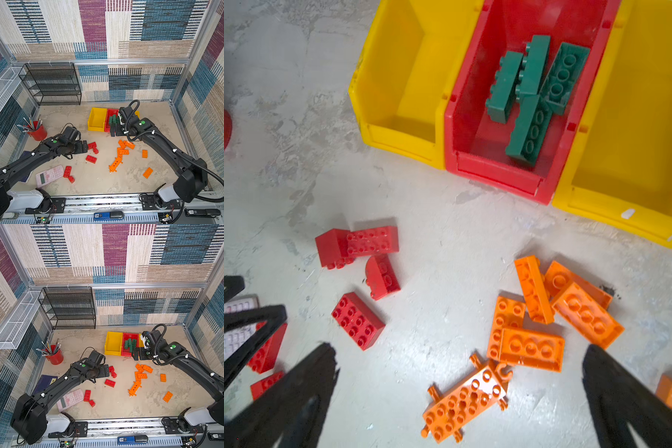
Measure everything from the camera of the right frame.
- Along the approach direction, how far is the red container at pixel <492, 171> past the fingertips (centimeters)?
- About 19.7 centimeters, forward only.
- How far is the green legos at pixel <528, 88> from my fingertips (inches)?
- Around 10.4 inches to the green legos at pixel <528, 88>.
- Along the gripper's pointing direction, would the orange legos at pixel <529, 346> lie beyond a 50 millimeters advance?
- yes
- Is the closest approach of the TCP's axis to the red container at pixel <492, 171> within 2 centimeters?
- no
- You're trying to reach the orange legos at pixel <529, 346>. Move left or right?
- For the orange legos at pixel <529, 346>, it's right.
